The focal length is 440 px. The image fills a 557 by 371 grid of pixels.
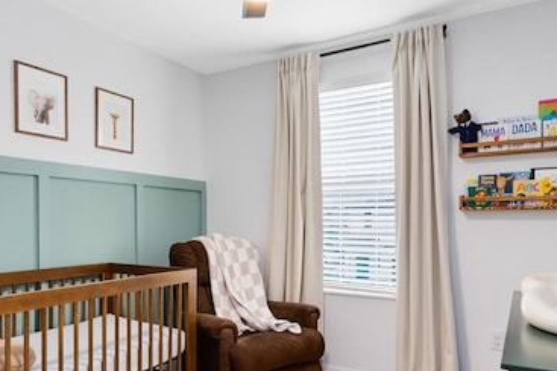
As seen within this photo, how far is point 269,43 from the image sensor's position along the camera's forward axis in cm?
335

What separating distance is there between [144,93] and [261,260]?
1.58 meters

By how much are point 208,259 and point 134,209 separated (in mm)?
691

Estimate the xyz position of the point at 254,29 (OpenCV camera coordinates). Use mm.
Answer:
(-171, -1041, 3107)

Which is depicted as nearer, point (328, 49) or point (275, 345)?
point (275, 345)

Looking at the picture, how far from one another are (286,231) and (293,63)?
1288mm

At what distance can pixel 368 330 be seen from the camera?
3.15 metres

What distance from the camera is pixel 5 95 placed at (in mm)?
2451

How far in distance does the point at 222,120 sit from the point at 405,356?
237 cm

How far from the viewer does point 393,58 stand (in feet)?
10.2

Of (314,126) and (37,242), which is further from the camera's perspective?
(314,126)

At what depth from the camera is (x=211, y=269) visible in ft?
9.87

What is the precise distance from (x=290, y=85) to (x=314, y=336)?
1.86 metres

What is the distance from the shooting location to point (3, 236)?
93.0 inches

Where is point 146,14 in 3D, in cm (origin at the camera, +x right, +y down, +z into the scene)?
(-83, -106, 285)

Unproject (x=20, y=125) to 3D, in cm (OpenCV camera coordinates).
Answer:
(-147, -33, 250)

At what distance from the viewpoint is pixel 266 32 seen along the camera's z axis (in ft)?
10.4

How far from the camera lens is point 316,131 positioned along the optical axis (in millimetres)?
3355

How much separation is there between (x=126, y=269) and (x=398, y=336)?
6.07 ft

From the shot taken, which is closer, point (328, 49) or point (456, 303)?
point (456, 303)

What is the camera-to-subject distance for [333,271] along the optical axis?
11.1 feet
